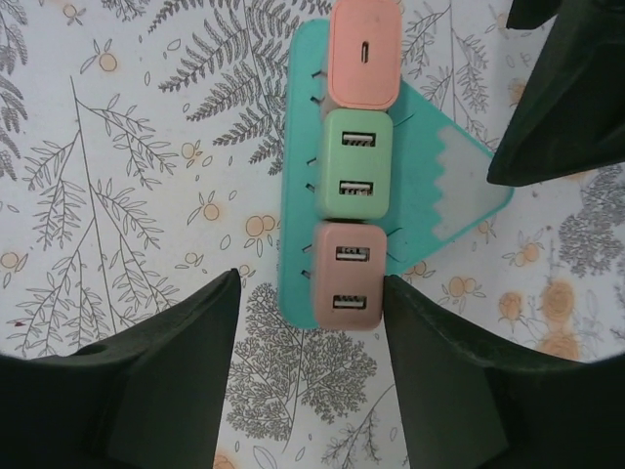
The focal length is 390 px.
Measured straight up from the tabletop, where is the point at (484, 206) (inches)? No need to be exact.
2

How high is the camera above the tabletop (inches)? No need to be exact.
8

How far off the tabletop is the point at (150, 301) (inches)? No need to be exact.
0

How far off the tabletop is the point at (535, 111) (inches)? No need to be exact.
5

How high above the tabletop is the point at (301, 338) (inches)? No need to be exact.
0

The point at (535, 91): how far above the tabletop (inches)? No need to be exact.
5

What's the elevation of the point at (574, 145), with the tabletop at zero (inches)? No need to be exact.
5

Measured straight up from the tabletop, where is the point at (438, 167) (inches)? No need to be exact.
2

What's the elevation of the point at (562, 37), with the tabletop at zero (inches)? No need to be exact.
6

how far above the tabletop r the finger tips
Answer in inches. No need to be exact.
3

